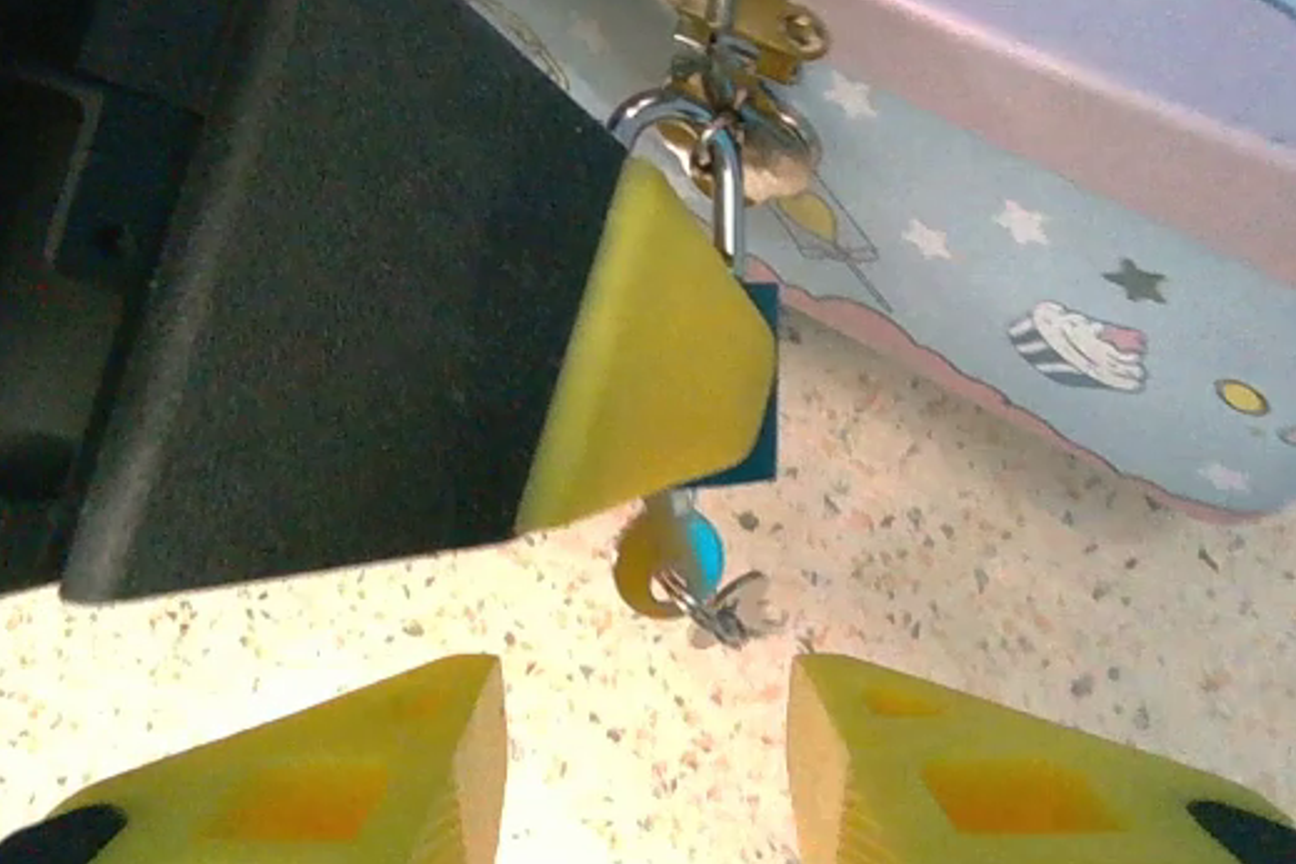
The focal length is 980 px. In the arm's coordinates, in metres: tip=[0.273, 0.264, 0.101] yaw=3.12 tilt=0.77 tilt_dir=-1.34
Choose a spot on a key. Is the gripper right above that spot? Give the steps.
Key: at (665, 550)
Going straight down, the gripper lands at: (758, 663)
Gap right in the picture ≈ -0.002 m
Gap up in the picture ≈ 0.016 m
Picture right, in the arm's axes = (cos(yaw), sin(yaw)) = (cos(3.12), sin(3.12)) = (-1.000, 0.022)
Picture up, in the arm's axes = (-sin(yaw), cos(yaw)) = (-0.022, -1.000)
Move = gap right × picture right + gap up × picture up = -0.002 × (-1.000, 0.022) + 0.016 × (-0.022, -1.000) = (0.002, -0.016) m
Goal = tip + move = (0.273, 0.264) + (0.002, -0.016) = (0.275, 0.248) m
Distance to move = √(0.002² + (-0.016)²) = 0.016 m
Lined up (within 0.02 m)? 0.016 < 0.02, so yes
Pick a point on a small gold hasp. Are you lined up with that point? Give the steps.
Small gold hasp: at (740, 3)
Going straight down, the gripper lands at: (758, 663)
Gap right in the picture ≈ 0.012 m
Gap up in the picture ≈ 0.070 m
Picture right, in the arm's axes = (cos(yaw), sin(yaw)) = (cos(3.12), sin(3.12)) = (-1.000, 0.022)
Picture up, in the arm's axes = (-sin(yaw), cos(yaw)) = (-0.022, -1.000)
Move = gap right × picture right + gap up × picture up = 0.012 × (-1.000, 0.022) + 0.070 × (-0.022, -1.000) = (-0.014, -0.070) m
Goal = tip + move = (0.273, 0.264) + (-0.014, -0.070) = (0.259, 0.194) m
Distance to move = √((-0.014)² + (-0.070)²) = 0.071 m
Lined up (within 0.02 m)? 0.071 ≥ 0.02, so no
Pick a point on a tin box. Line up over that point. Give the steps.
Tin box: at (1127, 133)
Going straight down, the gripper lands at: (758, 663)
Gap right in the picture ≈ 0.047 m
Gap up in the picture ≈ 0.049 m
Picture right, in the arm's axes = (cos(yaw), sin(yaw)) = (cos(3.12), sin(3.12)) = (-1.000, 0.022)
Picture up, in the arm's axes = (-sin(yaw), cos(yaw)) = (-0.022, -1.000)
Move = gap right × picture right + gap up × picture up = 0.047 × (-1.000, 0.022) + 0.049 × (-0.022, -1.000) = (-0.048, -0.048) m
Goal = tip + move = (0.273, 0.264) + (-0.048, -0.048) = (0.225, 0.216) m
Distance to move = √((-0.048)² + (-0.048)²) = 0.068 m
Lined up before moving (within 0.02 m)? 0.068 ≥ 0.02, so no
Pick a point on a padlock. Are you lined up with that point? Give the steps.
Padlock: at (707, 181)
Going straight down, the gripper lands at: (758, 663)
Gap right in the picture ≈ 0.005 m, after correcting for the viewing angle (in raw pixels, the point is left of the landing spot)
Gap up in the picture ≈ 0.061 m
Picture right, in the arm's axes = (cos(yaw), sin(yaw)) = (cos(3.12), sin(3.12)) = (-1.000, 0.022)
Picture up, in the arm's axes = (-sin(yaw), cos(yaw)) = (-0.022, -1.000)
Move = gap right × picture right + gap up × picture up = 0.005 × (-1.000, 0.022) + 0.061 × (-0.022, -1.000) = (-0.006, -0.061) m
Goal = tip + move = (0.273, 0.264) + (-0.006, -0.061) = (0.267, 0.203) m
Distance to move = √((-0.006)² + (-0.061)²) = 0.061 m
Lined up (within 0.02 m)? 0.061 ≥ 0.02, so no
